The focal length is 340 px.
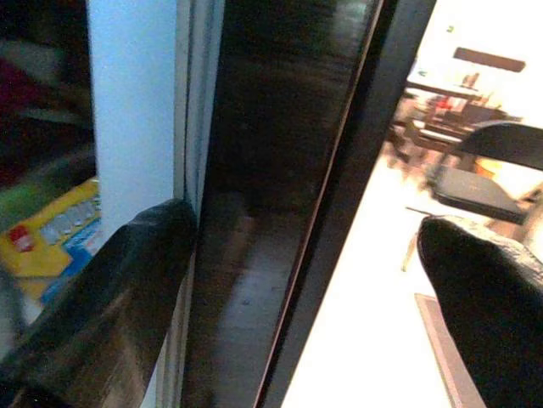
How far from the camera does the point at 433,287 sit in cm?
9.3

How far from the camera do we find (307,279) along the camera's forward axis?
97 mm

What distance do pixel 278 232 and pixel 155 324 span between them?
0.036 meters

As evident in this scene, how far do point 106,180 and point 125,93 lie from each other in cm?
2.7

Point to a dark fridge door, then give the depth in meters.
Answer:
[271,127], 0.074 meters

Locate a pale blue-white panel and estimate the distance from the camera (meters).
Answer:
(131, 102), 0.085 meters

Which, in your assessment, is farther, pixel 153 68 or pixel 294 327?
pixel 294 327

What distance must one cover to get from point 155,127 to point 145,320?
0.048m

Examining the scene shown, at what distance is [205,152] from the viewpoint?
0.078 metres

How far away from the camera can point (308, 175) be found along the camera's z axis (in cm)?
7.9

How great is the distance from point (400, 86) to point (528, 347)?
5.5cm

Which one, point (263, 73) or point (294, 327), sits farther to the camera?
point (294, 327)

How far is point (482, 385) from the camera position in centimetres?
7.3

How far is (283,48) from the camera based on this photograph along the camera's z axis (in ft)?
0.218

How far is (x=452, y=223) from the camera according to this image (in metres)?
0.087

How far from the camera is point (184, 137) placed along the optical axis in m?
0.083

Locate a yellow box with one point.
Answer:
(51,234)

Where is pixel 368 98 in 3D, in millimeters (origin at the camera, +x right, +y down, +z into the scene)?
(20, -22, 71)

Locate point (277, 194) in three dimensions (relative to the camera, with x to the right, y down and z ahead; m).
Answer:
(0.001, -0.002, 0.082)

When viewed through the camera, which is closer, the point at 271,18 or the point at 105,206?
the point at 271,18
